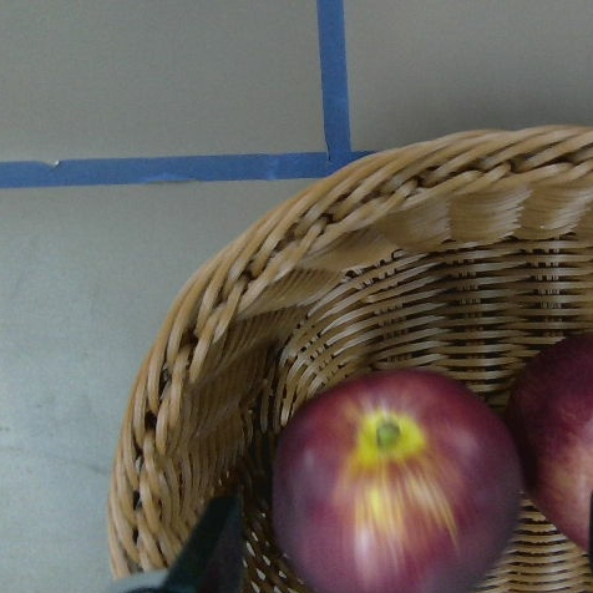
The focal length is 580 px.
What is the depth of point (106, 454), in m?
0.245
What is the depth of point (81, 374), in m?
0.238
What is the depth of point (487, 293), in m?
0.231
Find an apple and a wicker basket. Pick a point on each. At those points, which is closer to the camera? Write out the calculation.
Apple: pixel (398, 467), depth ≈ 16.7 cm
Wicker basket: pixel (450, 254), depth ≈ 22.6 cm
Compare the depths: 16.7 < 22.6
Closer to the camera: apple
